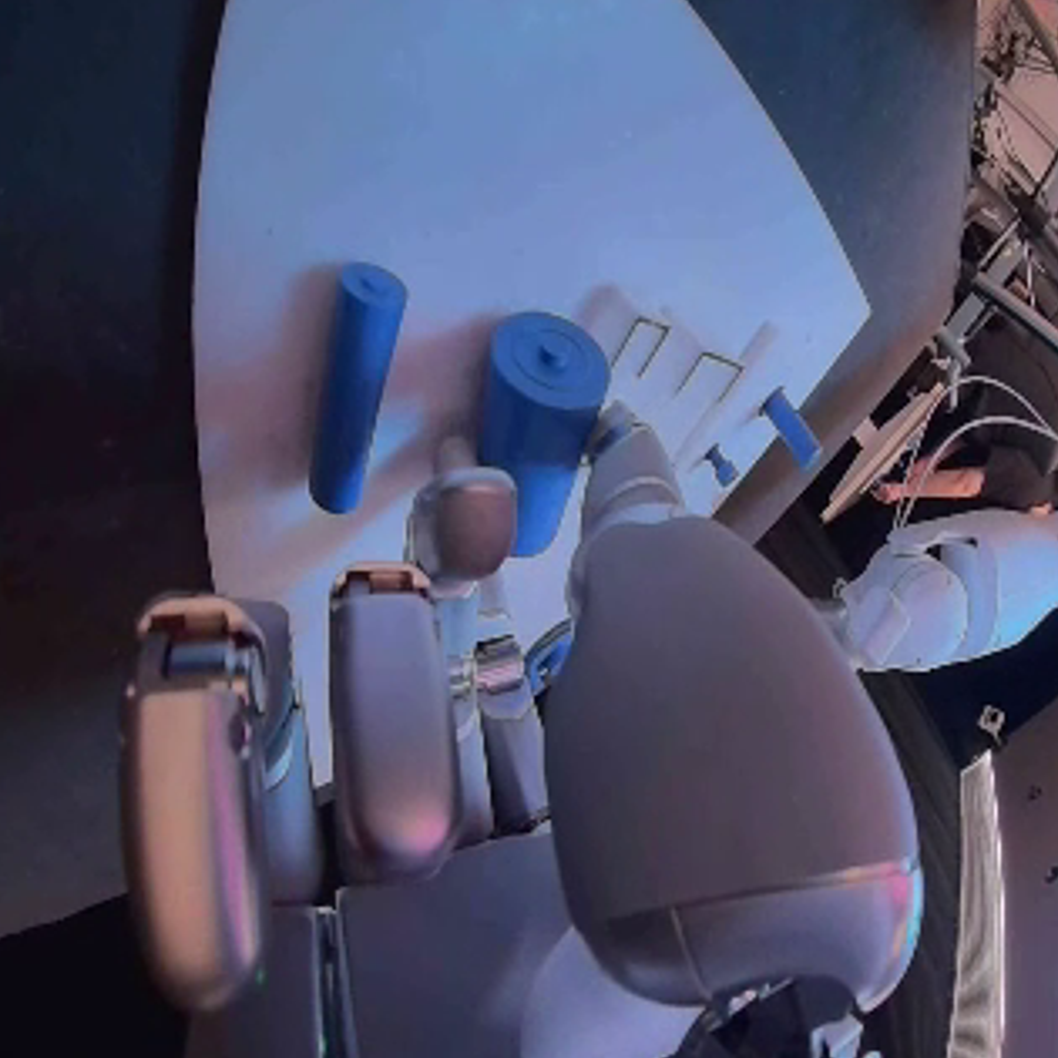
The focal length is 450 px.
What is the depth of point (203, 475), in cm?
9.0
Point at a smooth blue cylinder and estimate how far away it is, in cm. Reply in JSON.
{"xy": [367, 317], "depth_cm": 7.7}
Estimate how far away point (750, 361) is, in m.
0.21
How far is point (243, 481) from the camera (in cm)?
9.9
